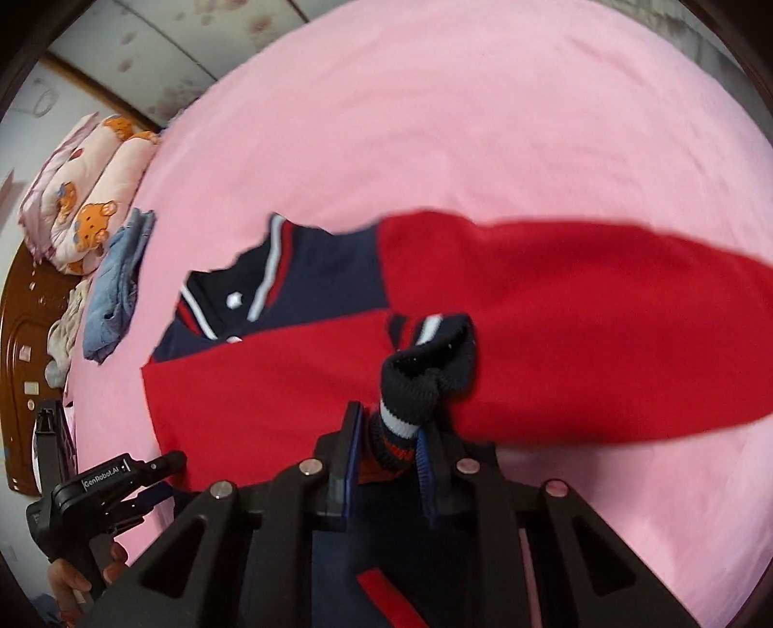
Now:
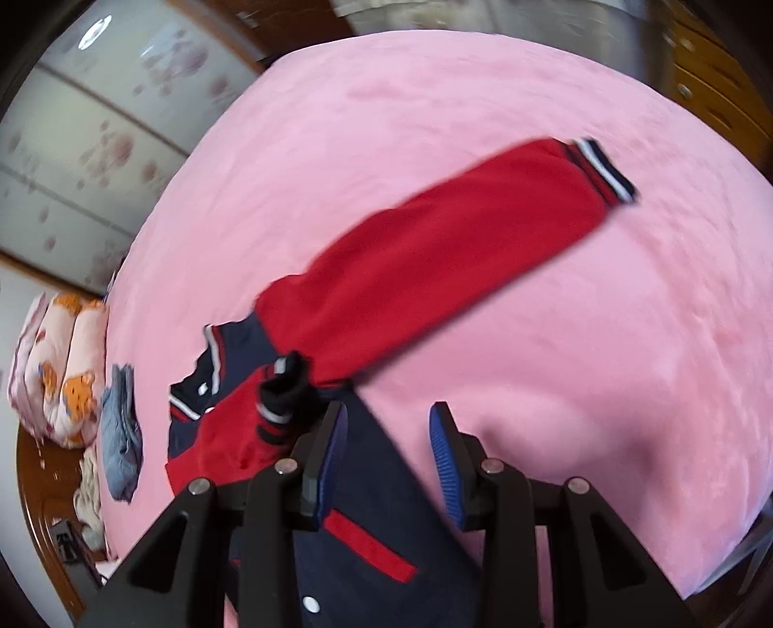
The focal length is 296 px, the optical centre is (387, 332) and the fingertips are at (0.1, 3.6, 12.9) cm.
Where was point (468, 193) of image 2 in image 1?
[723, 281]
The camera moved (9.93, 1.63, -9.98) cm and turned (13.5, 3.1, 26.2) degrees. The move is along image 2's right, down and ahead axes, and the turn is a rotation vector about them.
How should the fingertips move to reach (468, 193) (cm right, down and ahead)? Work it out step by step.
Same point in image 1: (723, 281)
Lens distortion: too large to triangulate
Depth by eye ≈ 18.9 cm
Right of the camera ≈ 5.8 cm
Down from the camera ≈ -9.9 cm
From the fingertips = (right, down, depth) - fingertips = (5.8, -9.9, 18.9) - (0.1, 3.6, 12.9) = (5.7, -13.5, 6.0) cm
Would the fingertips close on that exact spot? no
